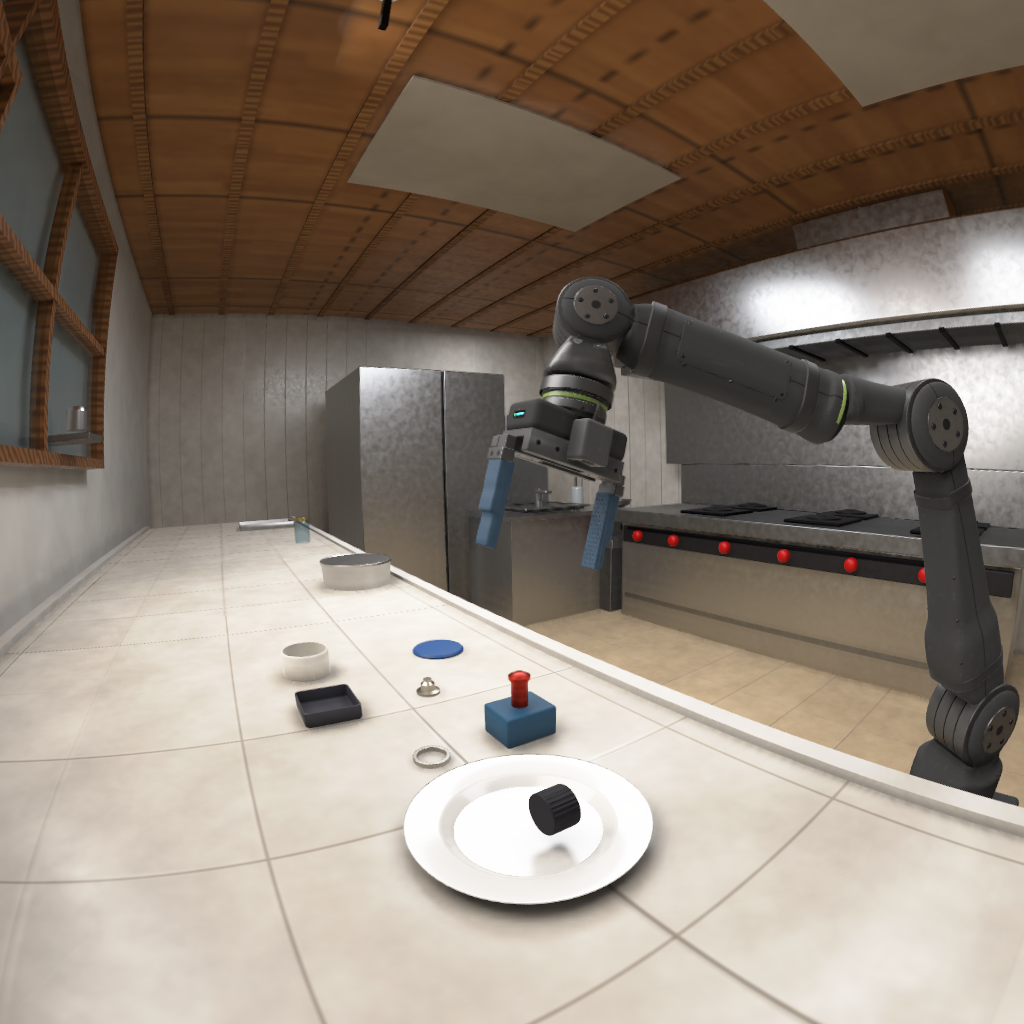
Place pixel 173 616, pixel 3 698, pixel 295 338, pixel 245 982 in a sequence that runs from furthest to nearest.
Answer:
pixel 295 338 > pixel 173 616 > pixel 3 698 > pixel 245 982

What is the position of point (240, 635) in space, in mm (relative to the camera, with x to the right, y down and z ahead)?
(-702, 319, 1203)

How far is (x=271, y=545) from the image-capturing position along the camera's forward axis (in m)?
2.788

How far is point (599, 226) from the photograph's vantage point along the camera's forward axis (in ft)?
11.986

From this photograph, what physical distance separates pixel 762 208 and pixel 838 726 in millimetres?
3451

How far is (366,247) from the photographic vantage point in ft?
12.768

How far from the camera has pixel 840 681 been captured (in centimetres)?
274.3

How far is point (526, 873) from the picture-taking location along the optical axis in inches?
17.43

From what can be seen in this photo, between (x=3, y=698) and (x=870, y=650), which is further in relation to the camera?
(x=870, y=650)

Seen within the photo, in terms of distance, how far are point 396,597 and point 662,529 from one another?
9.781ft

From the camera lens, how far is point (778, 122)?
2003mm

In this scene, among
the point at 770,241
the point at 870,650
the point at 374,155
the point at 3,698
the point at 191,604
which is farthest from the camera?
the point at 770,241

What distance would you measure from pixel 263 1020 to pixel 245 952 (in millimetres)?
81

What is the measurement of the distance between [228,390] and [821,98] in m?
5.941

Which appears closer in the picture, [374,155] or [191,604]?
[191,604]

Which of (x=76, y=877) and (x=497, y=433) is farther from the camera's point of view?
(x=497, y=433)

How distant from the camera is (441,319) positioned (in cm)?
629.9

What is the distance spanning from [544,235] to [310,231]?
1850mm

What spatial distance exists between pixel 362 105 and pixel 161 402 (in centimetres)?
426.0

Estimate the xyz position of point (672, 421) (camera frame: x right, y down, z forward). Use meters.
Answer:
(1.642, -0.926, 5.133)

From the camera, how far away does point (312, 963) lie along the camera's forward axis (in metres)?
0.307

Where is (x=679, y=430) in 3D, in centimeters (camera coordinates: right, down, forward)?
(169.3, -82.4, 506.4)

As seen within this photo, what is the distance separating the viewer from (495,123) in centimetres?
223.0
